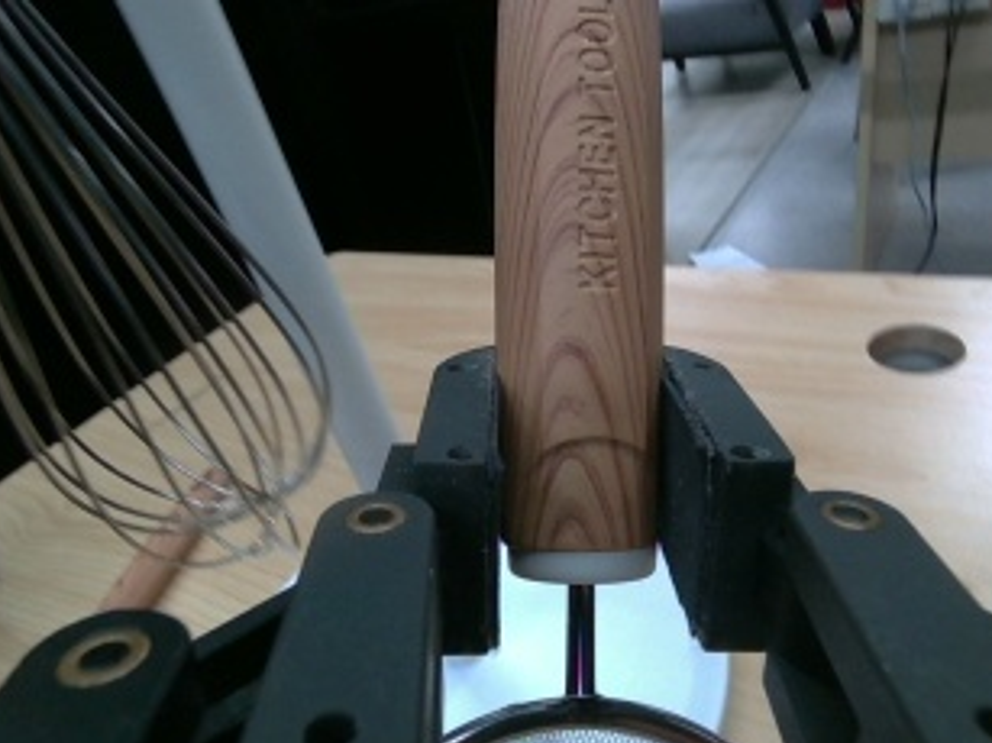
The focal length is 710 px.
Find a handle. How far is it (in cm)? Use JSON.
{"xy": [576, 121], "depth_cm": 9.4}
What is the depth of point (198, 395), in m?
0.535
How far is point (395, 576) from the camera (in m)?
0.063
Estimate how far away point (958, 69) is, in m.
1.267
